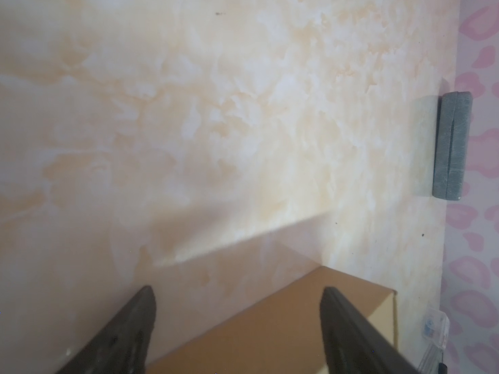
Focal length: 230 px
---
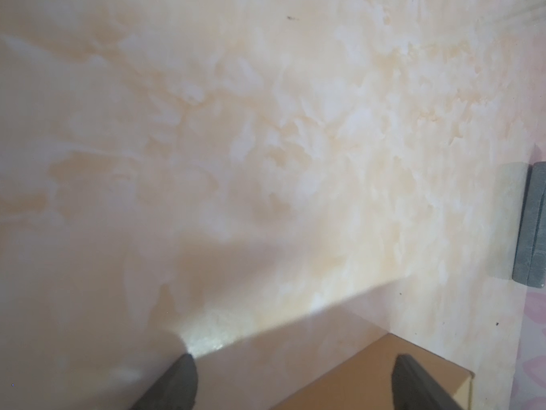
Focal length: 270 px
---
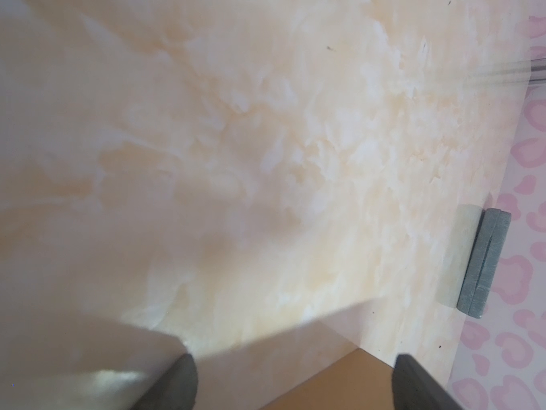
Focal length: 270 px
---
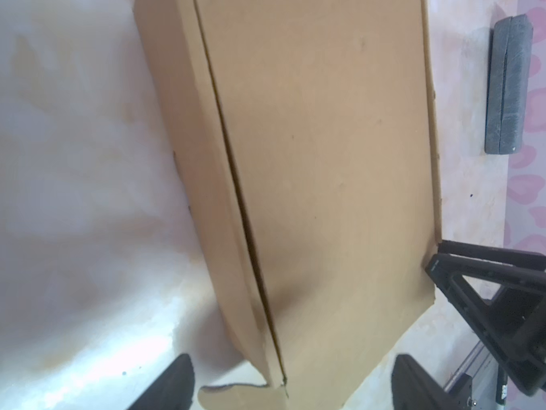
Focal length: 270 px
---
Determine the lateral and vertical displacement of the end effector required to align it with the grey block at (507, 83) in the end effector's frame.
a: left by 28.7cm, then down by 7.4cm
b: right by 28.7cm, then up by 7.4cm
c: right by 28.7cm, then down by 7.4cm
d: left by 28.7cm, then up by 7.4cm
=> b
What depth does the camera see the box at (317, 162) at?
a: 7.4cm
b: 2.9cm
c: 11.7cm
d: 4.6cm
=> c
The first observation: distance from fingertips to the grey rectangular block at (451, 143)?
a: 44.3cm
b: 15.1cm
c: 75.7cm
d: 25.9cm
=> a
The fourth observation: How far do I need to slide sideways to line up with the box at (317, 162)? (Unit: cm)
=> Right by 1.2cm
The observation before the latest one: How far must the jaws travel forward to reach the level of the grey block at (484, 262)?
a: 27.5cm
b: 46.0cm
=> a
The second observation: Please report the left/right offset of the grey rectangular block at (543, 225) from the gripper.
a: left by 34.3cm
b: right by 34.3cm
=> b
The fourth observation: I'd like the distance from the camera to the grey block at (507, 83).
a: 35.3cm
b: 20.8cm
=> a
